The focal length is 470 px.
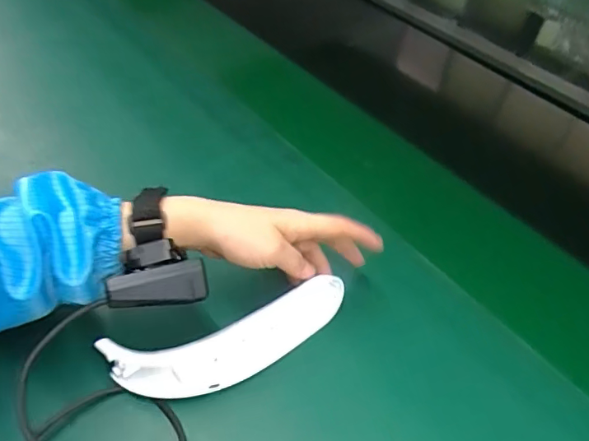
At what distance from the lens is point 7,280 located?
317mm

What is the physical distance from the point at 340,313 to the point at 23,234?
0.857 feet

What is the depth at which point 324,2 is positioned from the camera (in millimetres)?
891

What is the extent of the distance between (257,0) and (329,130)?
1.691 ft

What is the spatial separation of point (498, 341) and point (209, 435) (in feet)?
0.861

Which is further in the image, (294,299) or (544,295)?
(544,295)

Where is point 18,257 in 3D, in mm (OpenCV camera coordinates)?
(-184, 24, 320)

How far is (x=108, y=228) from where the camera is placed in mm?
342

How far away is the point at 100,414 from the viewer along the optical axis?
14.23 inches

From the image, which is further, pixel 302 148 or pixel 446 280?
pixel 302 148

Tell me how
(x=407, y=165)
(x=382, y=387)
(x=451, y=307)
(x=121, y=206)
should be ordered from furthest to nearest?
(x=407, y=165) → (x=451, y=307) → (x=382, y=387) → (x=121, y=206)

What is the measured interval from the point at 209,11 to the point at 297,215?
0.590 m

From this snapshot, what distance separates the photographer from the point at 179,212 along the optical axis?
365 millimetres

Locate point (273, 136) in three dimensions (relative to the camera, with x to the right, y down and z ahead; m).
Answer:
(-0.026, -0.104, 0.592)

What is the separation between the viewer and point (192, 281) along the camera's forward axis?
34.3 centimetres

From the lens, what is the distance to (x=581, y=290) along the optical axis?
1.529ft

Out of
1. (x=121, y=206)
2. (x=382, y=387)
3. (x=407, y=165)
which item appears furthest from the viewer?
(x=407, y=165)

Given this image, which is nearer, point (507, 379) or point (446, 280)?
point (507, 379)

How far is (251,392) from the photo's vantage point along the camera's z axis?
378 millimetres

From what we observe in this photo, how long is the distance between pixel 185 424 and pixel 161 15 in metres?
0.746

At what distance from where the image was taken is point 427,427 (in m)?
0.376

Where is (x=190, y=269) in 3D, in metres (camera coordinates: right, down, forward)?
(-0.075, 0.036, 0.346)

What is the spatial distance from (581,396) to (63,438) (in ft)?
1.344
